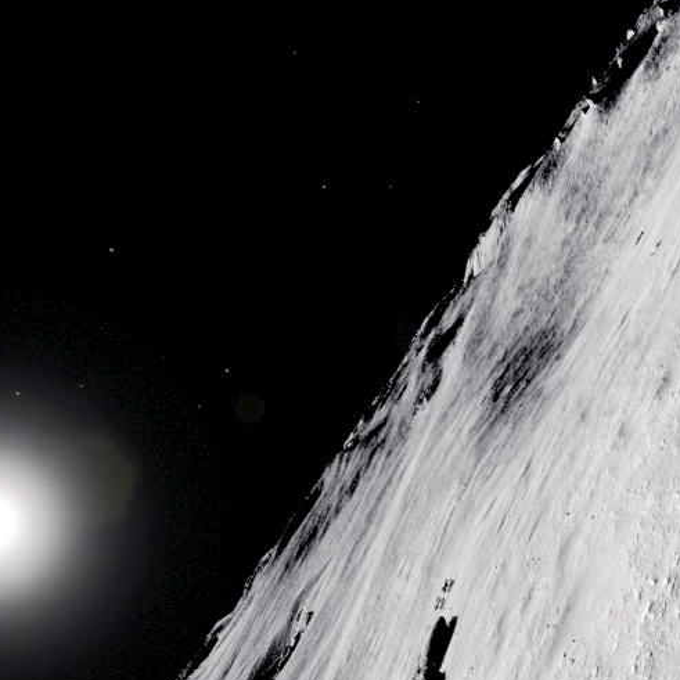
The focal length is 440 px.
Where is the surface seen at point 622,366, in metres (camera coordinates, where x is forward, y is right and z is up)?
(10.55, 6.54, -0.68)

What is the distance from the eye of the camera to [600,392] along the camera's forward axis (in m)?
11.2

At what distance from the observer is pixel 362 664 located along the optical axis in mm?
29273

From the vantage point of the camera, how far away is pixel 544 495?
10.2 metres

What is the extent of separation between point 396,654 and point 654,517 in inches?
898

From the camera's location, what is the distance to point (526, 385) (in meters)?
29.8

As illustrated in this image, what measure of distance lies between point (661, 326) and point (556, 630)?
248 inches

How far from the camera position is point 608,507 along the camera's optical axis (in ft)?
20.4

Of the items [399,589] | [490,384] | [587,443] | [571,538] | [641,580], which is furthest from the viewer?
[490,384]

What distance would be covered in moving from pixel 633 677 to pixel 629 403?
5379 millimetres

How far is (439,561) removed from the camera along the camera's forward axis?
21902 millimetres

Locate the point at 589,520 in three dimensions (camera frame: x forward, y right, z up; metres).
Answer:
(6.66, 3.78, -2.76)

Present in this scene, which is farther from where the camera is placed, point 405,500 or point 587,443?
point 405,500

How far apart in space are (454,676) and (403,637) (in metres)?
15.8

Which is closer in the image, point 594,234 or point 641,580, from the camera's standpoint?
point 641,580

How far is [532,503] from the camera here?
35.8 ft

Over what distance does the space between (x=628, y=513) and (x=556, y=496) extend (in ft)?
12.8

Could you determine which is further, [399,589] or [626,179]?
[626,179]

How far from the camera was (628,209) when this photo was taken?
43.0m

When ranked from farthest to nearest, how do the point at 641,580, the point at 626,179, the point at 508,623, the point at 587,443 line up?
the point at 626,179, the point at 587,443, the point at 508,623, the point at 641,580

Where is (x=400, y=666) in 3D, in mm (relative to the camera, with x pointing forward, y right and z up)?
(20234, 2980, -15866)

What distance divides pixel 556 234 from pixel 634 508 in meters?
79.6

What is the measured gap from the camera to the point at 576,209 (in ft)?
230
